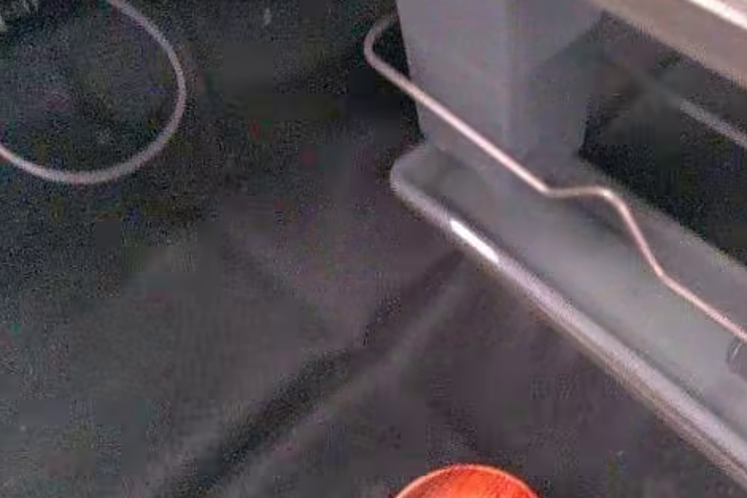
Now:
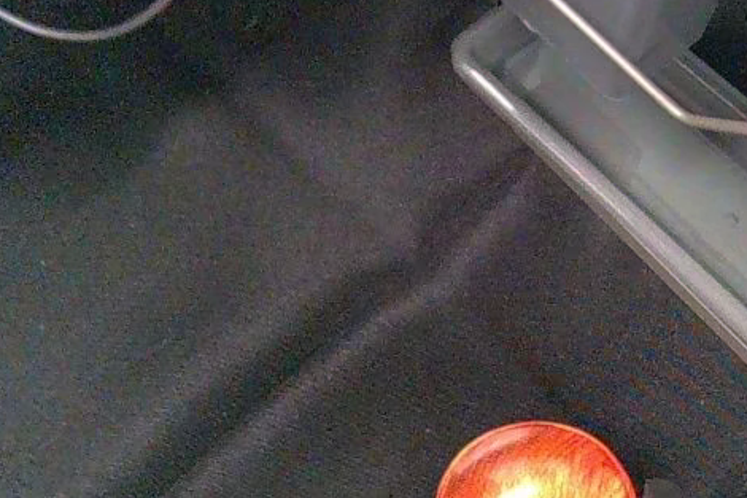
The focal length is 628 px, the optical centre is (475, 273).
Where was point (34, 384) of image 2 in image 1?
[16, 478]
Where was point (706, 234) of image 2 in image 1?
[609, 306]
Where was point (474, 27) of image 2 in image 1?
[407, 156]
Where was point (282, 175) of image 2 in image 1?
[249, 284]
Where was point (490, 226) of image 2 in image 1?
[427, 314]
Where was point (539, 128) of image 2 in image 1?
[462, 229]
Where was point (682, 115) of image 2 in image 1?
[546, 190]
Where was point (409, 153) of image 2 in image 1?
[357, 260]
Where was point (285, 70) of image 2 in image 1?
[254, 201]
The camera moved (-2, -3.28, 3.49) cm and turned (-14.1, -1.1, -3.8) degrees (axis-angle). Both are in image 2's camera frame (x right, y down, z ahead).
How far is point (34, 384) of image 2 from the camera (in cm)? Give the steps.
Match in image 1: (16, 478)
Lens distortion: small
With the camera's turn undone = (16, 478) rotated by (14.1, 1.1, 3.8) degrees = (46, 287)
Disparity in y = 287 - 384 = -97 px
Pixels from centre = 287 - 273 = 14 px
Depth = (focal length × move down - pixels from centre × move ahead) / disparity = (628 × (-3.28) - 14 × 3.49) / (-97) = (-2059.84 - 48.86) / (-97) = -2108.7 / (-97) = 21.7 cm
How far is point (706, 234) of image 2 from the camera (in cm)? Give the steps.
Match in image 1: (609, 306)
Lens distortion: small
With the camera's turn undone = (609, 306) rotated by (14.1, 1.1, 3.8) degrees = (627, 159)
Disparity in x = 627 - 706 = -79 px
Pixels from centre = 627 - 475 = 152 px
Depth = (focal length × move right - pixels from centre × move ahead) / disparity = (628 × (-2) - 152 × 3.49) / (-79) = (-1256 - 530.48) / (-79) = -1786.48 / (-79) = 22.6 cm
